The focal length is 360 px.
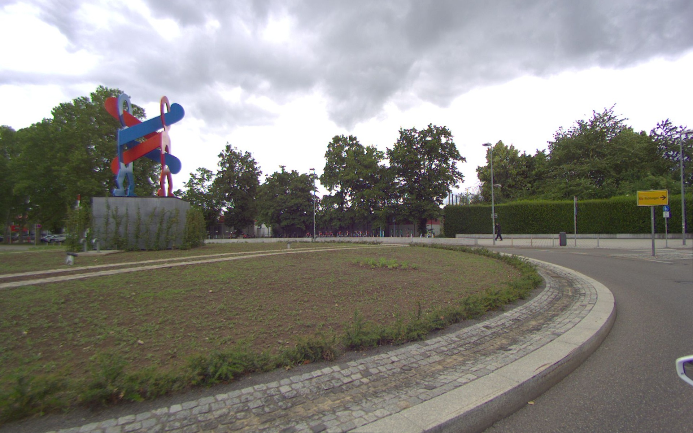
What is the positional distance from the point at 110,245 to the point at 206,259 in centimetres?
769

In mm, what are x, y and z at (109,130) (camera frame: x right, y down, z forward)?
(-32258, -11413, 47838)

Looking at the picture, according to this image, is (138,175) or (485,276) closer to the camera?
(485,276)

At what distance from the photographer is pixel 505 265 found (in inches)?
491

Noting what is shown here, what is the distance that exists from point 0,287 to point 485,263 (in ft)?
42.1

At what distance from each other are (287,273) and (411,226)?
46347 millimetres

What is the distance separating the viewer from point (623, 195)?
3585 cm

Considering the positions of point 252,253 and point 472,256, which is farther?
point 472,256

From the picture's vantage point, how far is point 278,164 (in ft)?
193

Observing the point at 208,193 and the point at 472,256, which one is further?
the point at 208,193

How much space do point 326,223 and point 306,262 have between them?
44390 mm

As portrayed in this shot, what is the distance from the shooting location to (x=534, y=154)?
49700 millimetres

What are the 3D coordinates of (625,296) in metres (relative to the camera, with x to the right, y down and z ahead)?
(6.13, 1.65, 7.90)

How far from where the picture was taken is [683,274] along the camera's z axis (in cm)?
1164

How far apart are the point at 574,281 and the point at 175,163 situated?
1726 centimetres

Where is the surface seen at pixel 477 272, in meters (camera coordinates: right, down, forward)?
(3.67, 1.47, 10.18)

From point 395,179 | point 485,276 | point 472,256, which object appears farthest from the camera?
point 395,179

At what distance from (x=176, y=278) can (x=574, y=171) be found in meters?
47.7

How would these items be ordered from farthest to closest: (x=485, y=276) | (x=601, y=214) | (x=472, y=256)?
(x=601, y=214), (x=472, y=256), (x=485, y=276)

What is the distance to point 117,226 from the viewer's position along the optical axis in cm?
1568

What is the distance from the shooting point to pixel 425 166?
47277mm

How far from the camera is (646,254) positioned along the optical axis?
18.8 m

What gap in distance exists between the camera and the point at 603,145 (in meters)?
42.2
